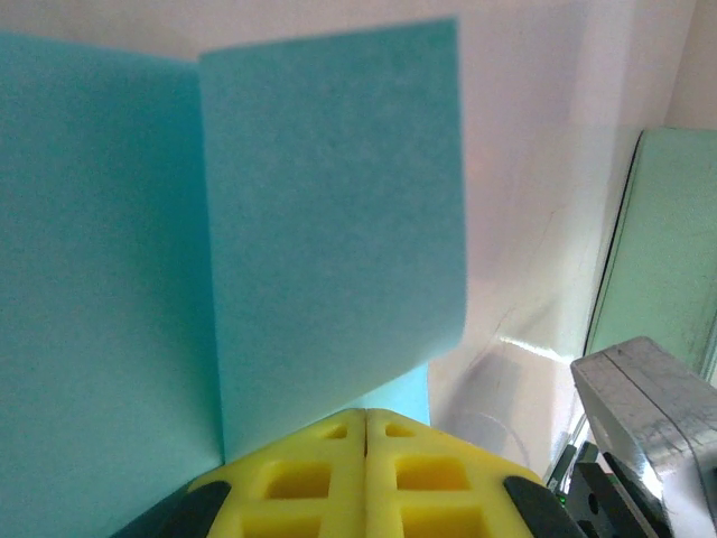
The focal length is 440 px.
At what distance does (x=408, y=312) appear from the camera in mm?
102

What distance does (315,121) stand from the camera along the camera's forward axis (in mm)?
64

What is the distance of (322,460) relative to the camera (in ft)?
0.234

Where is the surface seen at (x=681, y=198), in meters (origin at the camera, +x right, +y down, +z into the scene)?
(0.248, -0.053, 0.335)

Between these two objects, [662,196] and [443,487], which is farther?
[662,196]

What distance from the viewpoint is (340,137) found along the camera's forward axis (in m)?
0.069

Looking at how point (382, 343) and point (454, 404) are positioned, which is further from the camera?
point (454, 404)

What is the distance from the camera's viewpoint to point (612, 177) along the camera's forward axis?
30.0 cm

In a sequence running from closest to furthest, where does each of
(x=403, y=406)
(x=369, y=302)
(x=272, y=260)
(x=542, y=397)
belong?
(x=272, y=260) → (x=369, y=302) → (x=403, y=406) → (x=542, y=397)

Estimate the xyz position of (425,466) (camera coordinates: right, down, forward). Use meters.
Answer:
(0.011, 0.033, 0.072)

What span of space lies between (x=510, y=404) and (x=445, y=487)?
158mm

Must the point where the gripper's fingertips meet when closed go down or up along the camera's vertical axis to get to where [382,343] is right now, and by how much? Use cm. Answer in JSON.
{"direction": "up", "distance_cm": 1.8}

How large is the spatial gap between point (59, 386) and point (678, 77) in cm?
68.0

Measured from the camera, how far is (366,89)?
0.234 ft

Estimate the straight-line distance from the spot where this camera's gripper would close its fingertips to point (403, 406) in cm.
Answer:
2.1

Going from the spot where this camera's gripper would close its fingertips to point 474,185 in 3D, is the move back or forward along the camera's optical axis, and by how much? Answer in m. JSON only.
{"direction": "forward", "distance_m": 0.026}

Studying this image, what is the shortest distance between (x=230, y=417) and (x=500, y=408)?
16.4 cm

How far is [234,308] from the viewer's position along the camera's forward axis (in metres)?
0.062

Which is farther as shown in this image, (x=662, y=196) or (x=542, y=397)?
(x=662, y=196)

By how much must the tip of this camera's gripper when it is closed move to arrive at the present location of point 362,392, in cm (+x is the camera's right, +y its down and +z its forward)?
(-0.1, -0.8, 0.1)

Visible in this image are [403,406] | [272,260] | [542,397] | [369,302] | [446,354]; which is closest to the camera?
[272,260]

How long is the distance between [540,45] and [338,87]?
0.099m

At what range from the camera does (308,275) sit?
7.2cm

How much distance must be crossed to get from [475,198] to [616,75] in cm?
17.6

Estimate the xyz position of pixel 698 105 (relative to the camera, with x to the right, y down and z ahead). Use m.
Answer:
(0.409, -0.196, 0.526)

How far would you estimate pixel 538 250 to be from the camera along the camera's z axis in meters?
0.188

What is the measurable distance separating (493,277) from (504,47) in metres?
0.071
